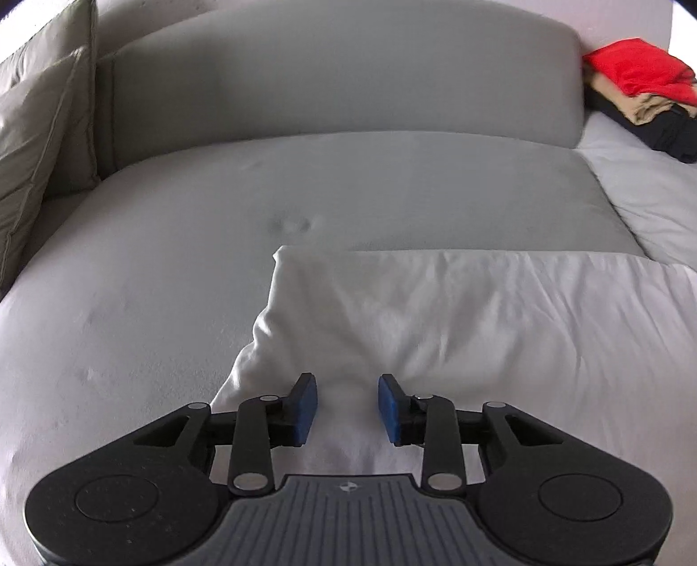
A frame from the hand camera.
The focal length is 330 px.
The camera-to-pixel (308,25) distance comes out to 401 millimetres.
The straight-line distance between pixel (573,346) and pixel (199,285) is 263 millimetres.
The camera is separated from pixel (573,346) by 171 millimetres.
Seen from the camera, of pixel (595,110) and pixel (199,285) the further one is pixel (595,110).
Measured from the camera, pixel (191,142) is 481 millimetres away.
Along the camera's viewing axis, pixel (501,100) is 424 millimetres out.
